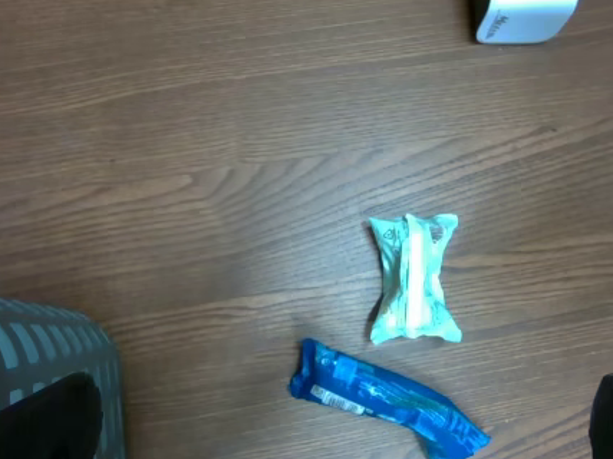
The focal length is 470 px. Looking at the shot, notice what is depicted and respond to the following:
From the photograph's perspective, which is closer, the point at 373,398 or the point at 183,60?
the point at 373,398

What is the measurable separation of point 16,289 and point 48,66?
0.214m

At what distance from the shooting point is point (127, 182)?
0.453 m

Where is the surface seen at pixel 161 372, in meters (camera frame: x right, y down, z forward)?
(-0.130, 0.129, 0.430)

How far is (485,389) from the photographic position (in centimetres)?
43.5

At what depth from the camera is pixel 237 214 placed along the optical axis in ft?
1.484

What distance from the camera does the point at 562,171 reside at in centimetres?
46.9

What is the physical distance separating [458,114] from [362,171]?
12.0cm

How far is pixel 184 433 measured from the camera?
423mm

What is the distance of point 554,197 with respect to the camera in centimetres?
46.5

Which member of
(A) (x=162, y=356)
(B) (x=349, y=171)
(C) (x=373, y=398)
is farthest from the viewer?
(B) (x=349, y=171)

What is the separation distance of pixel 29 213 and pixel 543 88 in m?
0.527

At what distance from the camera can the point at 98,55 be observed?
47.1 cm

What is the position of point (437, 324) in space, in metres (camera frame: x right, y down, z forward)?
(0.116, 0.085, 0.405)

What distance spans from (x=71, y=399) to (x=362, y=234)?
379 millimetres

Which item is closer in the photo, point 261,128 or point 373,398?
point 373,398

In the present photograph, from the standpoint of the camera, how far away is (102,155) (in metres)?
0.456

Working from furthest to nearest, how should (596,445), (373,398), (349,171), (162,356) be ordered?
1. (349,171)
2. (162,356)
3. (373,398)
4. (596,445)

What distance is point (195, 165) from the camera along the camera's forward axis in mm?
458

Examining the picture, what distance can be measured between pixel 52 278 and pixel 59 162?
0.109 m

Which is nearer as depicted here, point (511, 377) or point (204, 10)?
point (511, 377)

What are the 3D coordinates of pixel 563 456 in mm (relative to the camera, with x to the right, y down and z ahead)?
(249, 221, 428)

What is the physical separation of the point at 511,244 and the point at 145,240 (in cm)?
35.7
